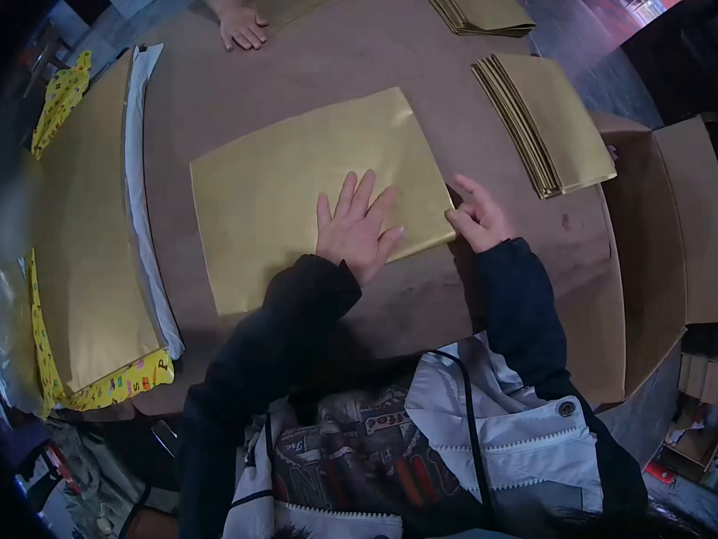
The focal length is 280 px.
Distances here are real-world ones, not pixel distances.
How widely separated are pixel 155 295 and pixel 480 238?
0.455 m

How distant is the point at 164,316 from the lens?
1.098 feet

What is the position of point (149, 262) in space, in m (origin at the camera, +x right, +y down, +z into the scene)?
(-0.327, -0.011, 0.337)

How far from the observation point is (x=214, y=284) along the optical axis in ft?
1.177

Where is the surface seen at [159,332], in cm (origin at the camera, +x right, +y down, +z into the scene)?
(-28.9, 8.8, 31.1)

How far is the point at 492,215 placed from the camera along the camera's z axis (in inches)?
11.19

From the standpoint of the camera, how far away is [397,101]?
350 millimetres

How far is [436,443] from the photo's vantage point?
0.542ft

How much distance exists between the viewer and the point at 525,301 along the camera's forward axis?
0.273 m

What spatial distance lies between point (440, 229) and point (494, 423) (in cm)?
24.5

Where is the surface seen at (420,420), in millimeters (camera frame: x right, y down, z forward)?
(45, 117, 187)

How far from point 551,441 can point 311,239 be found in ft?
1.115

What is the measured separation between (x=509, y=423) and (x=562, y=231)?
34.3 cm

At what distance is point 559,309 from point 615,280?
145 millimetres

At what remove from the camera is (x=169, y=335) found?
0.332 m

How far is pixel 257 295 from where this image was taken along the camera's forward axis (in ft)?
1.180

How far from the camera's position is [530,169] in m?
0.347
